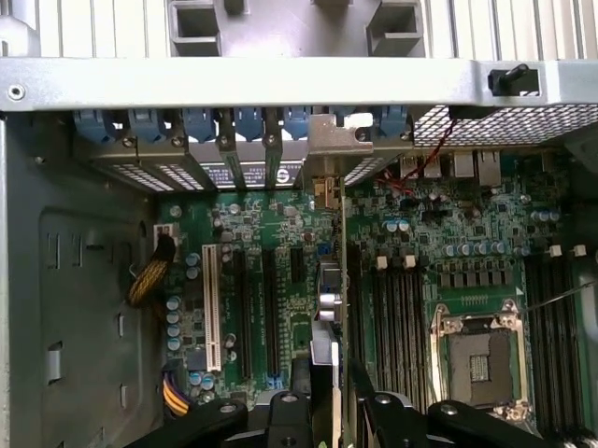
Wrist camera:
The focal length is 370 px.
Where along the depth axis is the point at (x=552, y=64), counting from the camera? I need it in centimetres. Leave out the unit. 13.4
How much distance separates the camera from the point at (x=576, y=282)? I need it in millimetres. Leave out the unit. 289
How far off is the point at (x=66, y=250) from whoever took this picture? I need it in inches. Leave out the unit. 5.9
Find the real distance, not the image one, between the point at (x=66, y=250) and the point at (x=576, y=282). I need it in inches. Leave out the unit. 13.7
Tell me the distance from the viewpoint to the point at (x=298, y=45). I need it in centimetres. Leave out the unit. 29.7
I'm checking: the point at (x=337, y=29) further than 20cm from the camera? Yes
